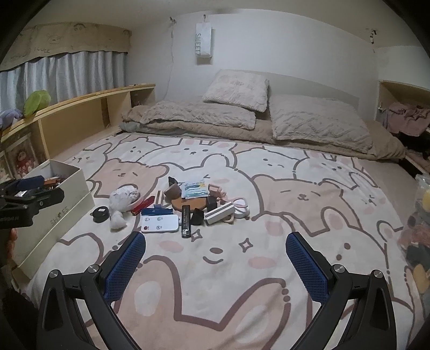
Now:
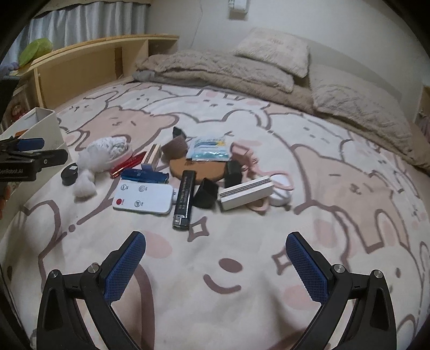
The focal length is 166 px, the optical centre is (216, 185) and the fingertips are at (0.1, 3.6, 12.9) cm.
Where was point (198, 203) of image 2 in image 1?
[194, 222]
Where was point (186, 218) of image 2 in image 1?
[189, 230]
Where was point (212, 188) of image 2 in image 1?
[201, 213]
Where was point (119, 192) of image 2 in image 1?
[144, 222]
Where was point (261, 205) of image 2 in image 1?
[230, 218]
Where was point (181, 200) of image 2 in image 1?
[184, 221]
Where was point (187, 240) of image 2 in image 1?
[191, 241]
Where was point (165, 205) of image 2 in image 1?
[175, 226]
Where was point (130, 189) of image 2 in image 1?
[151, 220]
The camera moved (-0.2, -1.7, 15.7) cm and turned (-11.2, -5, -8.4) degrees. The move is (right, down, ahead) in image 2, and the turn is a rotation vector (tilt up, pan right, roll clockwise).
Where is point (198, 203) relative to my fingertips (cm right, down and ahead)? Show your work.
Same point in image 1: (194, 222)
Lens distortion: too large to triangulate
Estimated depth ~ 19.8 cm
Right of the camera = (x - centre x) * depth / focal length = (198 - 216) * 19.8 / 166 = -2.1 cm
Down from the camera = (y - centre y) * depth / focal length = (203 - 185) * 19.8 / 166 = 2.1 cm
Offset = (right, down, depth) - fingertips = (-2.1, 2.1, 19.8) - (0.1, 3.6, 12.9) = (-2.2, -1.5, 6.9) cm
If I closed now, would that point be between the fingertips? no
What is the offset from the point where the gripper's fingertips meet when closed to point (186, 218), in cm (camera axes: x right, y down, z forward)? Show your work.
Same point in image 1: (189, 230)
Lens distortion: too large to triangulate
Estimated depth ~ 17.9 cm
Right of the camera ~ -3.3 cm
Down from the camera ~ 3.7 cm
Offset = (right, down, depth) - fingertips = (-3.3, 3.7, 17.9) - (0.1, 3.6, 12.9) = (-3.4, 0.1, 5.0) cm
If I closed now, would that point be between the fingertips? no
